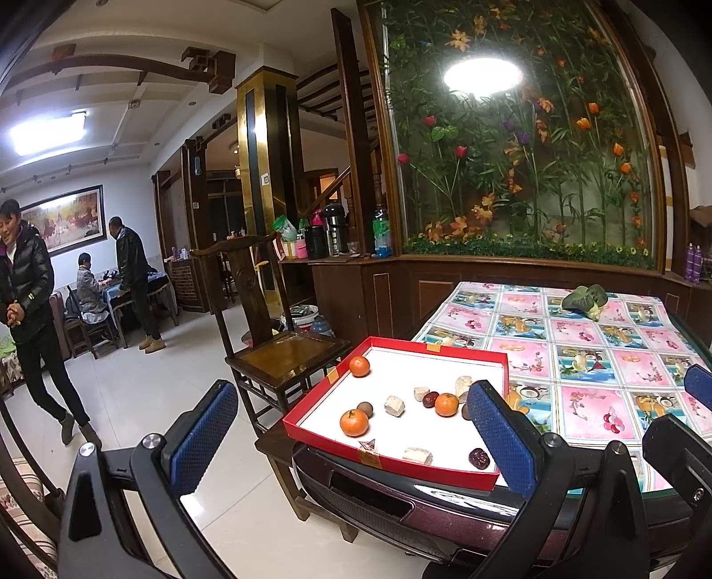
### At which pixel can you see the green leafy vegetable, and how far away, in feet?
<583, 299>, 1.8 feet

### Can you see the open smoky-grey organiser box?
No

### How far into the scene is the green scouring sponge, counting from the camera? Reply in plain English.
I can't see the green scouring sponge here.

